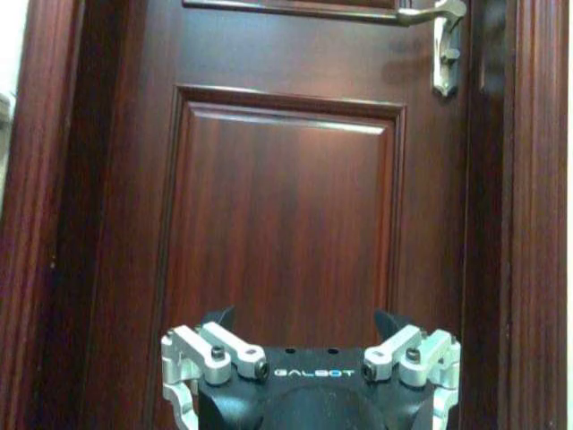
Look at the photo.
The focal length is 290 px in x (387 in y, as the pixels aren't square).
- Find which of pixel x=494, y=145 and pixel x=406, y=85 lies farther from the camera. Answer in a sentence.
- Pixel x=406, y=85, it's more distant.
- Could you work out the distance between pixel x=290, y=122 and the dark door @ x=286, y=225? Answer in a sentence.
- My estimate is 0.149 m.
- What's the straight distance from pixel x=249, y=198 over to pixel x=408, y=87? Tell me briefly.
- Roughly 0.346 m.
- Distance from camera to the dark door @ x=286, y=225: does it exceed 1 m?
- no
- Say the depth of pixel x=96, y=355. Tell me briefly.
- Depth: 0.529 m.
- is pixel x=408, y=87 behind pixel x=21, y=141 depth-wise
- yes
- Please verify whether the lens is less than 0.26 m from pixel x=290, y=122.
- no
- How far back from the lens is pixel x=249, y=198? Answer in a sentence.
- It's about 0.552 m away.
